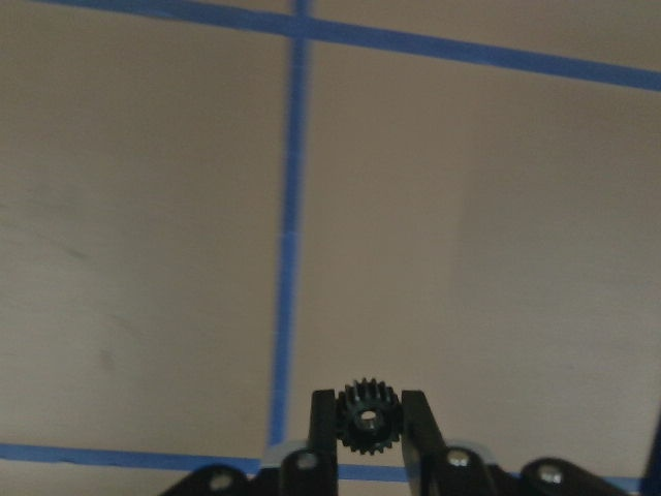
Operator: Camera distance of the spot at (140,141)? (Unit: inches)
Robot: Around 9.6 inches.
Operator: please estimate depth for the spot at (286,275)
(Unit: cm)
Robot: It's about 26.2 centimetres away.
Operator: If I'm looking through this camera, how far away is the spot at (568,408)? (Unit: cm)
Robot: I'd say 29.0 centimetres.
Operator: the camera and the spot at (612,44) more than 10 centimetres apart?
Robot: Yes.
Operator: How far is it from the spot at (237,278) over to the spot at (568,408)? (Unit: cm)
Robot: 21.3 centimetres or so.
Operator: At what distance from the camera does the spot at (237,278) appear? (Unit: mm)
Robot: Depth: 260 millimetres.
